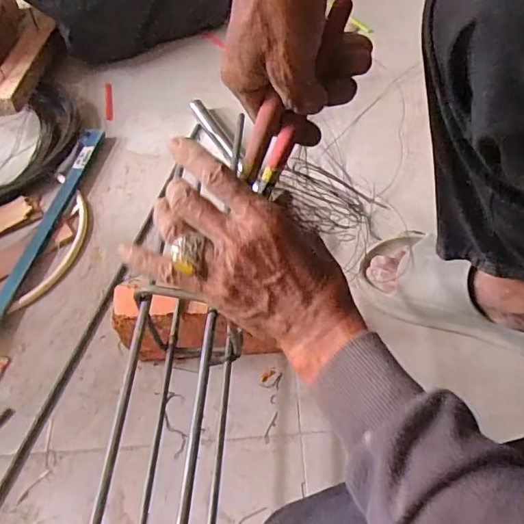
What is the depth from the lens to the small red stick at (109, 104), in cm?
86.7
